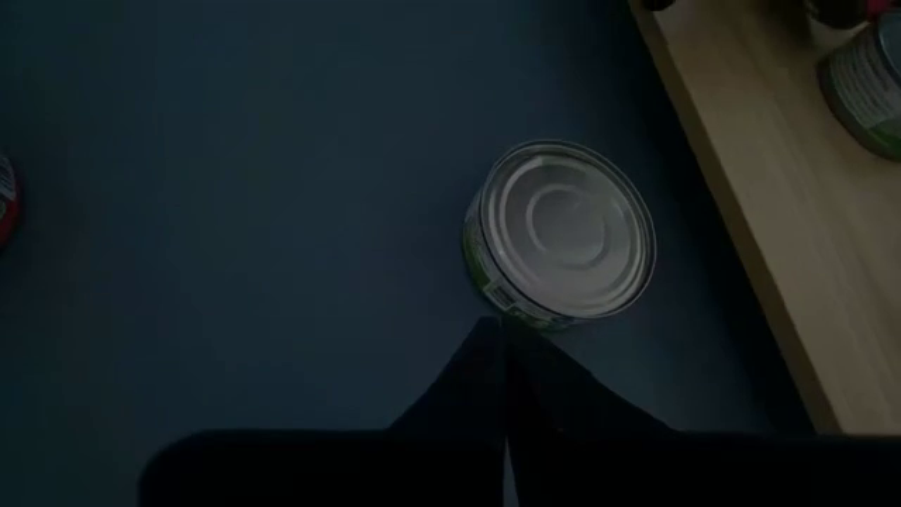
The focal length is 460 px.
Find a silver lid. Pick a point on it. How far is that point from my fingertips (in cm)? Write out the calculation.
Where the fingertips would meet: at (498, 334), depth ≈ 10.9 cm
Silver lid: at (568, 226), depth ≈ 20.3 cm
Ahead = object depth - fingertip depth = 20.3 - 10.9 = 9.4 cm
Right of the fingertips ≈ 4.0 cm
Down from the fingertips ≈ -3.2 cm
Straight-line distance = √(ahead² + right² + down²) = √(9.4² + 4.0² + (-3.2)²) = 10.7 cm
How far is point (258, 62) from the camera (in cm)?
22.3
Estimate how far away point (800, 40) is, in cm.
28.8
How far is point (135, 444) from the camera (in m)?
0.15
